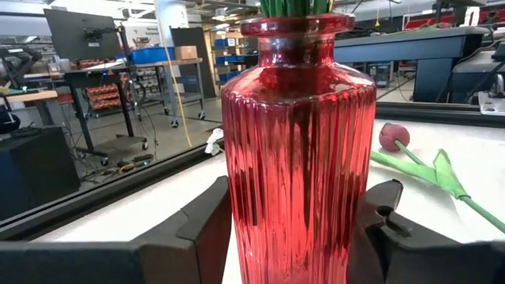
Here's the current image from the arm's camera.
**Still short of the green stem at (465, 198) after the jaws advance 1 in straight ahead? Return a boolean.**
True

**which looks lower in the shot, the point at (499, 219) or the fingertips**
In the shot, the point at (499, 219) appears lower than the fingertips.

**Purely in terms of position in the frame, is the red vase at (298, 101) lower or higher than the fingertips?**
The red vase at (298, 101) is higher in the frame.

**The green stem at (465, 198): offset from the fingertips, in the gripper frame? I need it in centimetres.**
It's 14.3 cm right, 4.4 cm down and 6.3 cm forward in the gripper's frame.

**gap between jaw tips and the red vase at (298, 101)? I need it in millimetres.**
About 52 mm from the red vase at (298, 101).

